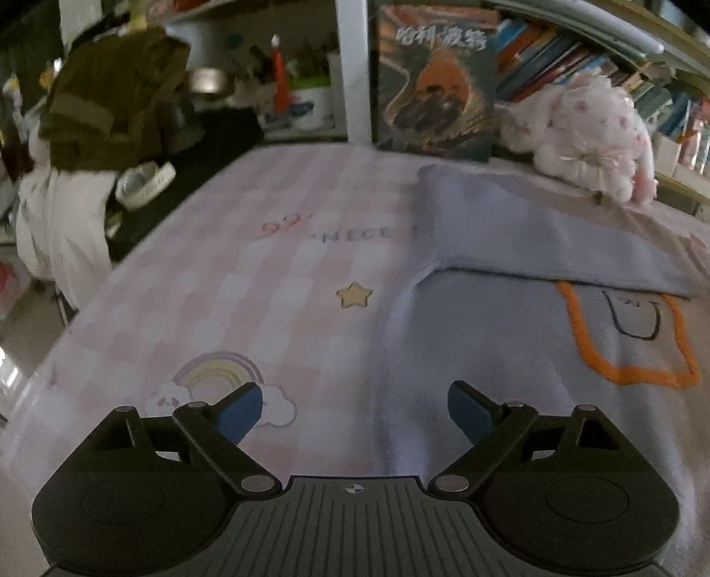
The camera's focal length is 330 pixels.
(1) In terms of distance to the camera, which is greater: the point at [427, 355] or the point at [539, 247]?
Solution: the point at [539, 247]
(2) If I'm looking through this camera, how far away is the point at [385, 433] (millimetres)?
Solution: 155mm
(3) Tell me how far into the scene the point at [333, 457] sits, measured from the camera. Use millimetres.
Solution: 154mm
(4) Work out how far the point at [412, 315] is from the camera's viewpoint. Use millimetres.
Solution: 210mm
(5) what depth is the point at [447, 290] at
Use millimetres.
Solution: 224mm
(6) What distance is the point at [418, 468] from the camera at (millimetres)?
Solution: 139mm
